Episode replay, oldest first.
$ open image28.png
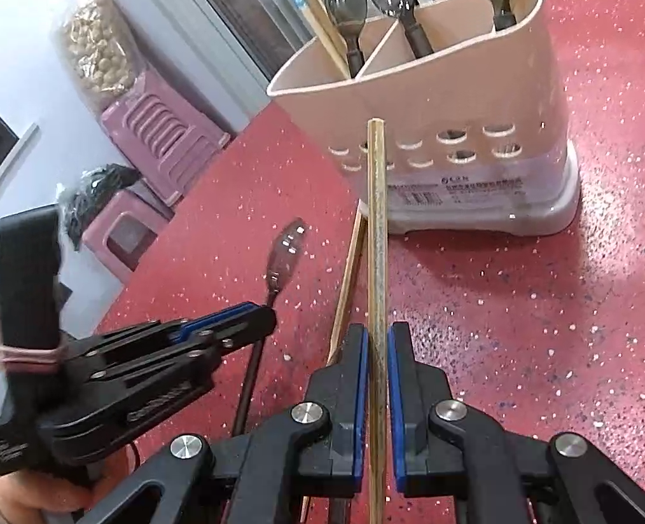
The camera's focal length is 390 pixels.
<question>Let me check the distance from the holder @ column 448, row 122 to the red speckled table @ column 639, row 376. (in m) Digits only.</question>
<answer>0.157</answer>
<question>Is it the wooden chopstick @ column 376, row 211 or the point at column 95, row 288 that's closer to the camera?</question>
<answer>wooden chopstick @ column 376, row 211</answer>
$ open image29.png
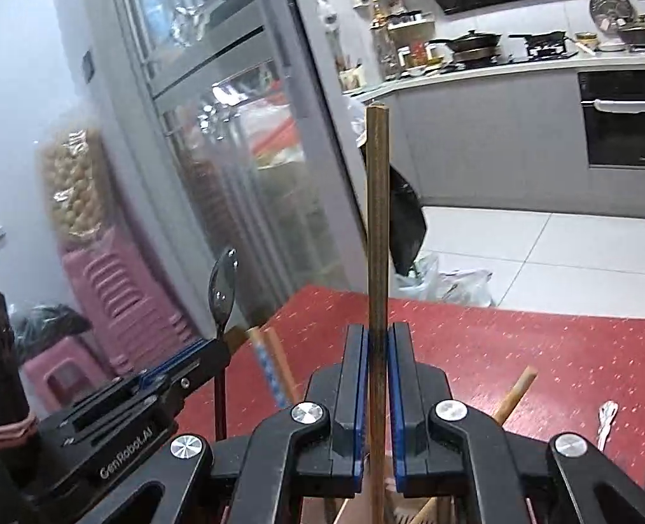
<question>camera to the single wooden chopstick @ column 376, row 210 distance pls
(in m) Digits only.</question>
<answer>0.107</answer>
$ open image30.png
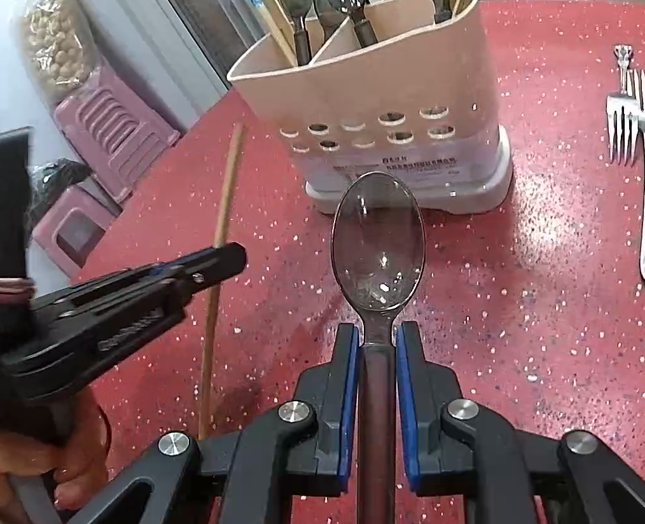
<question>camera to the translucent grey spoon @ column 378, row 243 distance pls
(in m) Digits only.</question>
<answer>0.134</answer>
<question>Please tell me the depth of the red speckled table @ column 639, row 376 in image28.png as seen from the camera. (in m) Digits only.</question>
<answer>0.134</answer>
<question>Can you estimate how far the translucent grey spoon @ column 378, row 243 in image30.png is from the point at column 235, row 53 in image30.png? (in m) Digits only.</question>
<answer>1.133</answer>
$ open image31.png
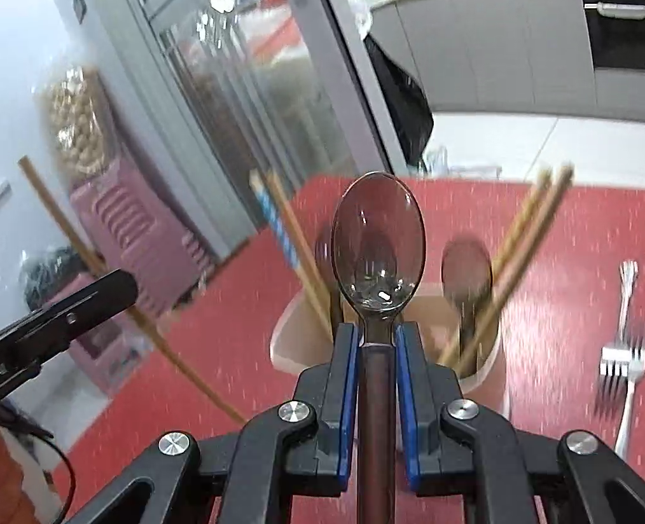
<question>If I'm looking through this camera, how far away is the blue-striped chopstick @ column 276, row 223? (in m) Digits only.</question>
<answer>0.309</answer>
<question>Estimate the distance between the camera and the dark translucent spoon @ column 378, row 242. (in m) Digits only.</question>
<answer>0.134</answer>
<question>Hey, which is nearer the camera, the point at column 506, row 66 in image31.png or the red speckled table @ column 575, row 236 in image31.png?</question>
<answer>red speckled table @ column 575, row 236 in image31.png</answer>
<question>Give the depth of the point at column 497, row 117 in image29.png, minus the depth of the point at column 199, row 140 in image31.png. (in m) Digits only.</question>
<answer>0.584</answer>
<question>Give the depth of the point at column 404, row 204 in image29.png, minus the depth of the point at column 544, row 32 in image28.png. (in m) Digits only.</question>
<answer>0.943</answer>
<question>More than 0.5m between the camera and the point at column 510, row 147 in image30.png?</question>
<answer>No.</answer>
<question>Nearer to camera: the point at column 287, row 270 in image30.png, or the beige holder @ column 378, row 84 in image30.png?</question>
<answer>beige holder @ column 378, row 84 in image30.png</answer>
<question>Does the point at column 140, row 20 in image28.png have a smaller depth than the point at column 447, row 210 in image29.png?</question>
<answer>Yes.</answer>
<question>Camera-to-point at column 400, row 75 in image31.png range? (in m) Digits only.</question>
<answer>0.977</answer>
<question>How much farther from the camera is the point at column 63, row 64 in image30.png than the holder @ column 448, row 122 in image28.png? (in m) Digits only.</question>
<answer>0.936</answer>
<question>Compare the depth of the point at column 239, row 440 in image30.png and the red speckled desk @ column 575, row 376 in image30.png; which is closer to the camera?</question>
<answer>point at column 239, row 440 in image30.png</answer>
